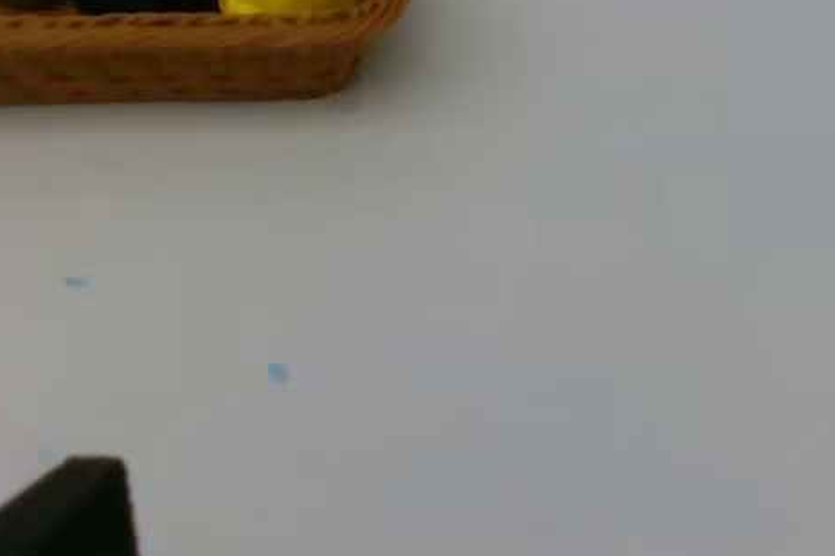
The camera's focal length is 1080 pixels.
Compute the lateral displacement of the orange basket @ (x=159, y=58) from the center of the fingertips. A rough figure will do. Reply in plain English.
16cm to the left to line up with the orange basket @ (x=159, y=58).
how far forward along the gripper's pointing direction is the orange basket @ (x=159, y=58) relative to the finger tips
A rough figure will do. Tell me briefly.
About 39cm, forward only.
